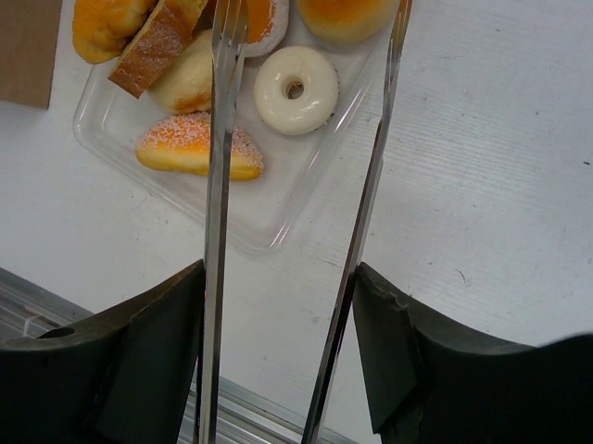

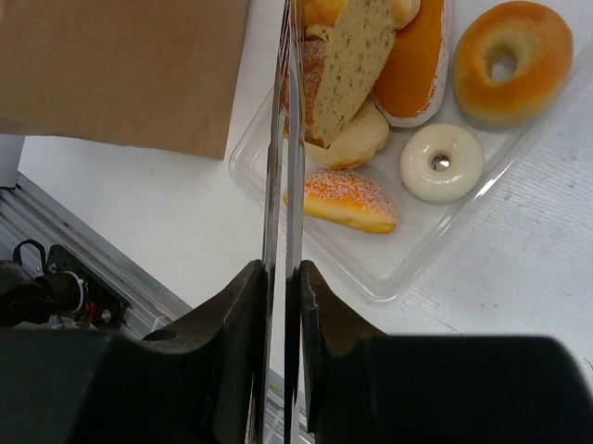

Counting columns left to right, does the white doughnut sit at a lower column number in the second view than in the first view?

no

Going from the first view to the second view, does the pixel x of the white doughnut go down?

no

